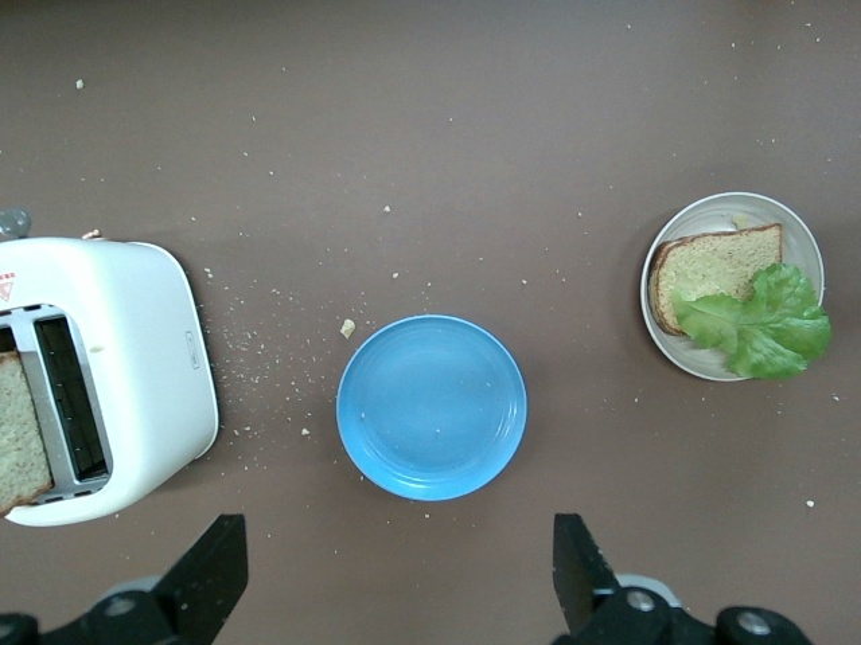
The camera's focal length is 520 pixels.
Q1. Give me the range from the camera to the bread slice at pixel (709, 262). (Unit: cm)
A1. ~53.9cm

Q2. Does the width of the blue plate at pixel (432, 393) exceed 43cm? Write 1 for yes and 0 for no.
A2. 0

Q3. Looking at this photo, is the beige plate at pixel (713, 214) or the white toaster at pixel (100, 315) farther from where the picture was taken?
A3. the beige plate

Q4. Estimate how far from the lens the blue plate at pixel (432, 393) is. (Unit: cm)
A4. ~55.8cm

